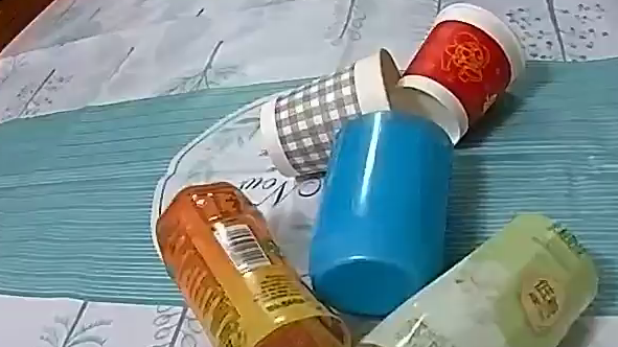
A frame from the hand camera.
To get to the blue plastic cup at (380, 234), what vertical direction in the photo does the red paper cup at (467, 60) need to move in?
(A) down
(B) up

A

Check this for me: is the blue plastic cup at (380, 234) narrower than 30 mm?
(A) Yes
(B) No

B

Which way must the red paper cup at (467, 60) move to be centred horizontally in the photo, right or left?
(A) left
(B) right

A

